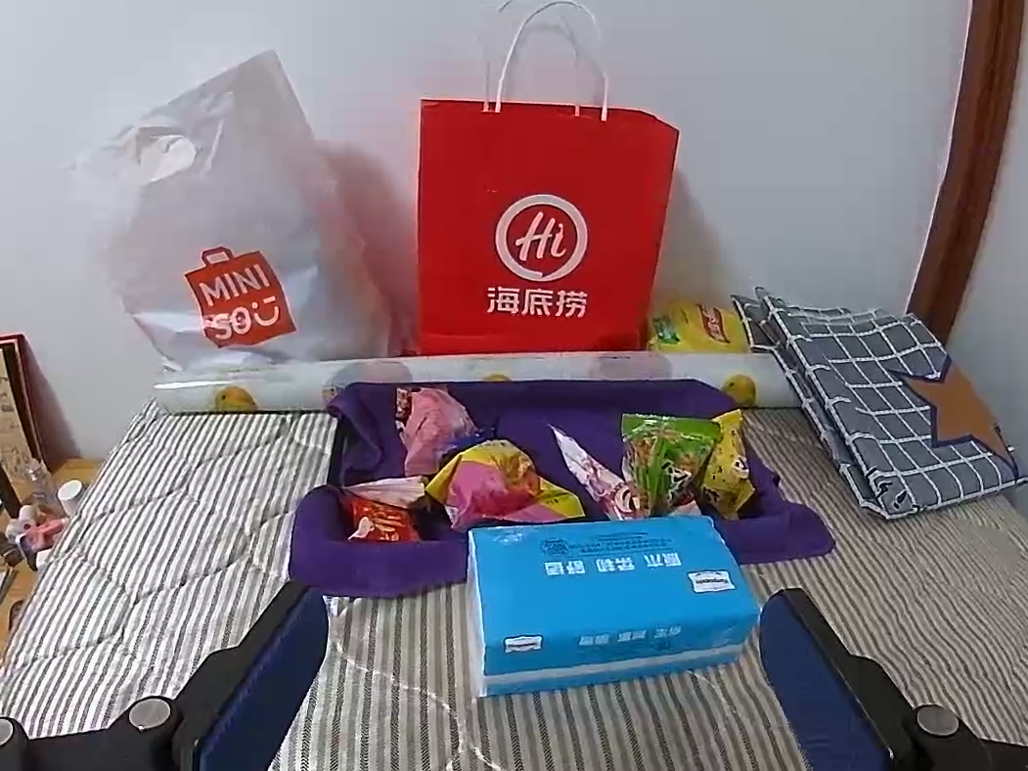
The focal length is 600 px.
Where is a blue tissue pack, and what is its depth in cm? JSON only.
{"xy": [611, 606], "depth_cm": 30.3}
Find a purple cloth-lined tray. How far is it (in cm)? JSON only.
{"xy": [377, 566], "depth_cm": 35.3}
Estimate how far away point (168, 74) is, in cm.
45.9
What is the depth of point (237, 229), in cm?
44.0
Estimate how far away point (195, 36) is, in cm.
44.2
